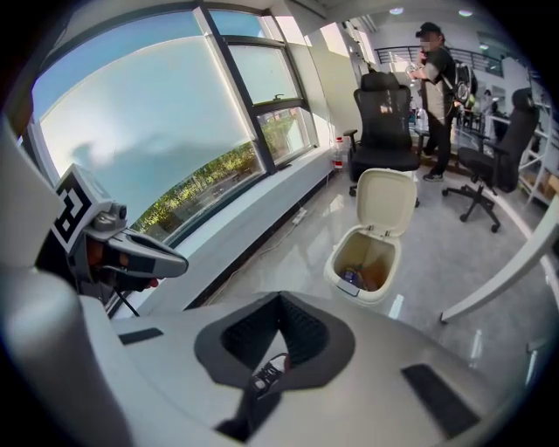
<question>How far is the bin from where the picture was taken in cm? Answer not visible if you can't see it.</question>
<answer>56.1 cm</answer>
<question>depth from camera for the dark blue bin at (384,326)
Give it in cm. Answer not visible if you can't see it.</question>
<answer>not visible</answer>
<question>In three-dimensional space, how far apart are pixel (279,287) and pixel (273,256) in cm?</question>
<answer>26.7 cm</answer>
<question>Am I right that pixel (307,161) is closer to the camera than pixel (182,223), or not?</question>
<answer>no</answer>
